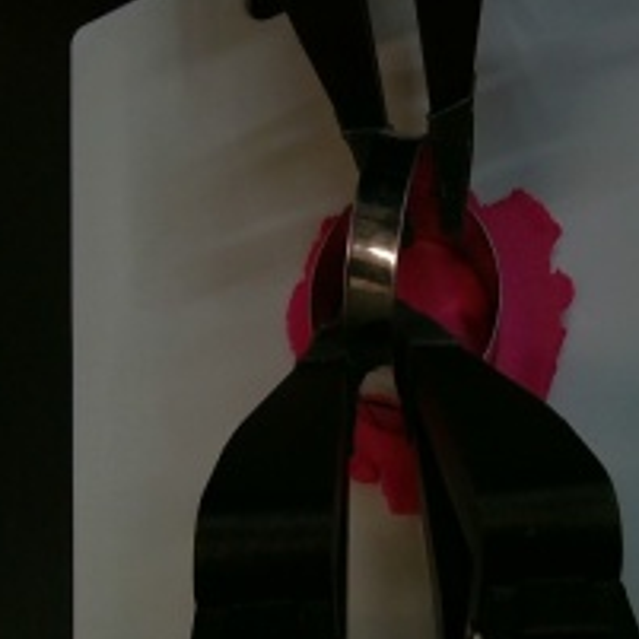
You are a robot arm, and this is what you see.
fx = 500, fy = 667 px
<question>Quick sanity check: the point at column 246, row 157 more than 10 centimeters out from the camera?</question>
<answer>Yes.</answer>
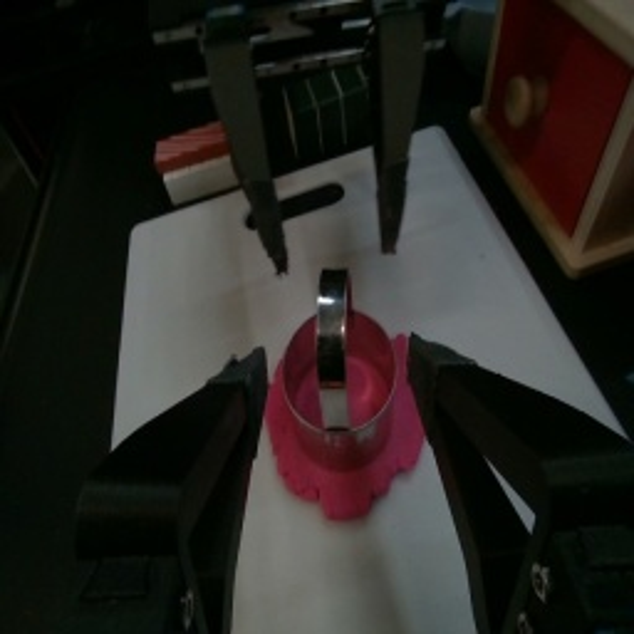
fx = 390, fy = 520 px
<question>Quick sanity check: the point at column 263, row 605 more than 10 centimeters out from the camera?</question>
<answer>Yes.</answer>
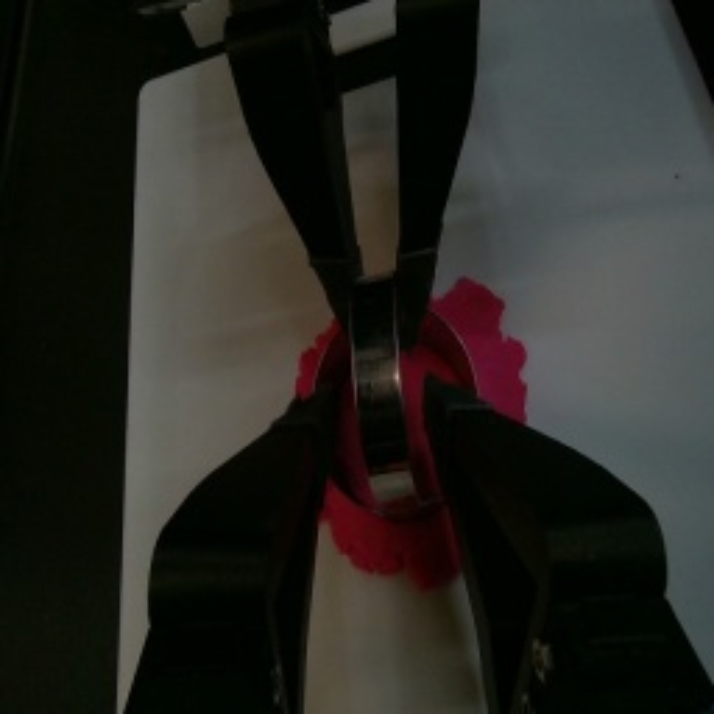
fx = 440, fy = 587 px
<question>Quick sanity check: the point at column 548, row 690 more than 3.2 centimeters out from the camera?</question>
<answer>Yes.</answer>
